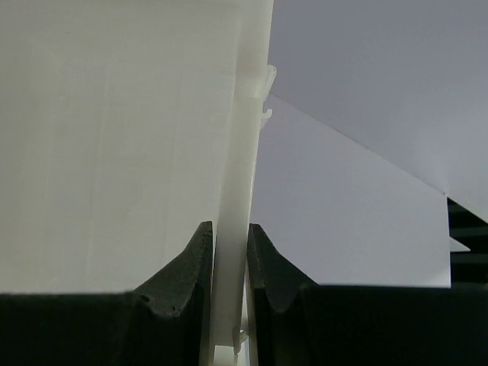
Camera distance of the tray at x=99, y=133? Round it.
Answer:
18 cm
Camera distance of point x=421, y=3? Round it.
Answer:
51 cm
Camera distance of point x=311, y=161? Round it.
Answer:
70 cm
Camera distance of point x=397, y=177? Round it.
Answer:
78 cm
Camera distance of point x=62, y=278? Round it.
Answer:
18 cm
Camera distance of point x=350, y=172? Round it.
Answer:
73 cm
